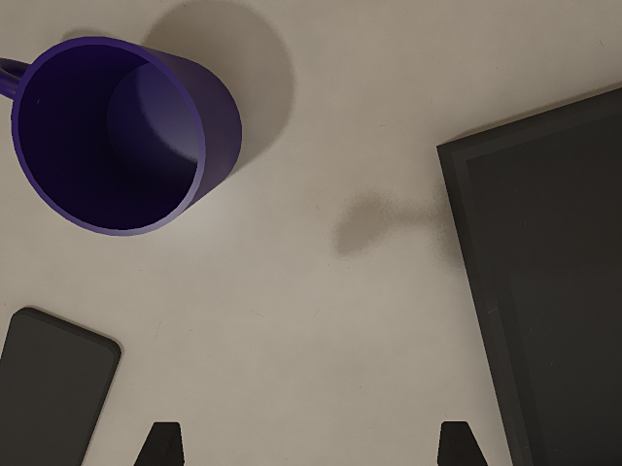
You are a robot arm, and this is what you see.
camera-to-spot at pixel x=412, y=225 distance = 27 cm
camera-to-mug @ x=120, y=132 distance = 25 cm
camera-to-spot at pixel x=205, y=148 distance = 18 cm
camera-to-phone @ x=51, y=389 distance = 30 cm
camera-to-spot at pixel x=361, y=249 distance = 27 cm
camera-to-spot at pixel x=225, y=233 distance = 27 cm
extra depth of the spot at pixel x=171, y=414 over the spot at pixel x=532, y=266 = 5 cm
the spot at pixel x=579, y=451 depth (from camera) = 31 cm
